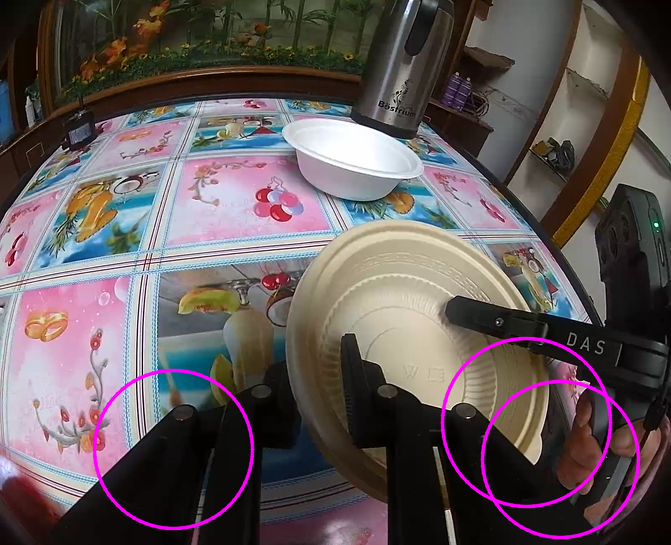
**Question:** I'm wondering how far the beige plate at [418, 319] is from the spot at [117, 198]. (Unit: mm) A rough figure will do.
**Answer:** The segment joining the spot at [117, 198] and the beige plate at [418, 319] has a length of 273 millimetres.

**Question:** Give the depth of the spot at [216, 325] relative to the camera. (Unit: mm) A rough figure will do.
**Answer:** The depth at the spot at [216, 325] is 132 millimetres.

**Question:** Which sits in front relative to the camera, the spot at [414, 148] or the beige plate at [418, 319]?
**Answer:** Of the spot at [414, 148] and the beige plate at [418, 319], nearest the camera position is the beige plate at [418, 319].

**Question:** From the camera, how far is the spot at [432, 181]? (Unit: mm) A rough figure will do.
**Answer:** The camera sees the spot at [432, 181] at a depth of 296 millimetres.

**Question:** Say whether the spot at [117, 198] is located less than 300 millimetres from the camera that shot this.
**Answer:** yes

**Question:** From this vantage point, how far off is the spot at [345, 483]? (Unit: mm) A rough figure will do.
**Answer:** The camera is separated from the spot at [345, 483] by 93 millimetres.

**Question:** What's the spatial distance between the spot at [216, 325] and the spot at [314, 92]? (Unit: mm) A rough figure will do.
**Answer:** As the crow flies, the spot at [216, 325] to the spot at [314, 92] is 1179 millimetres.

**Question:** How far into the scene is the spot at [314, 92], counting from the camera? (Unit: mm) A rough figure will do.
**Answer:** From the look of it, the spot at [314, 92] is 953 millimetres from the camera.

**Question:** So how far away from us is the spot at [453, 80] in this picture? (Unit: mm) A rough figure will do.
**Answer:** The z-distance from the camera to the spot at [453, 80] is 940 millimetres.

